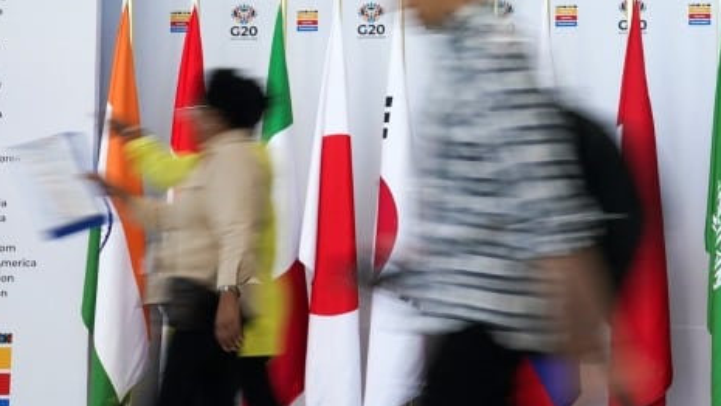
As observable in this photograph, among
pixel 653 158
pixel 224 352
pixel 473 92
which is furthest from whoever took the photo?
pixel 653 158

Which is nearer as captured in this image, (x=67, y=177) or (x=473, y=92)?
(x=473, y=92)

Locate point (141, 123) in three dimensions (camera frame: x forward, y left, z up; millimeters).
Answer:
(5899, 1035, 378)

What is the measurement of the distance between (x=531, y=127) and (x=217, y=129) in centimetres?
167

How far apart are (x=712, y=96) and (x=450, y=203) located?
400 centimetres

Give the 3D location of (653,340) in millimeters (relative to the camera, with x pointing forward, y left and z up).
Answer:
(5237, -1222, -572)

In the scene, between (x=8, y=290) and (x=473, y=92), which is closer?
(x=473, y=92)

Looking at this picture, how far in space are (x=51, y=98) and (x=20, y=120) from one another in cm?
17

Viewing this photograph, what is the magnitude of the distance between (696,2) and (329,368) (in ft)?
7.85

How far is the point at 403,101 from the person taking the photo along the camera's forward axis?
5468 millimetres

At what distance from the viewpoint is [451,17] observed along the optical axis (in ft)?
6.99

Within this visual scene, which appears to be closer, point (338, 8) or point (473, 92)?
point (473, 92)

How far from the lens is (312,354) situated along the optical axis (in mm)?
5401

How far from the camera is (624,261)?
2065 mm

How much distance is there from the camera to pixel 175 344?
353 cm

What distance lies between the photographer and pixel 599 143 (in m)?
2.08

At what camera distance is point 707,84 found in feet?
18.9

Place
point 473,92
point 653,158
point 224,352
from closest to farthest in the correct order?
1. point 473,92
2. point 224,352
3. point 653,158

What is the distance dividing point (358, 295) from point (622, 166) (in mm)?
3606

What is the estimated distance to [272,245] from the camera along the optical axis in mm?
3648

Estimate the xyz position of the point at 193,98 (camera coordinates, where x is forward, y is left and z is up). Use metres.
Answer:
(5.52, 0.74, 0.46)

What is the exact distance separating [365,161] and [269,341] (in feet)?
7.63

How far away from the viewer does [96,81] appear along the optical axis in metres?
5.62
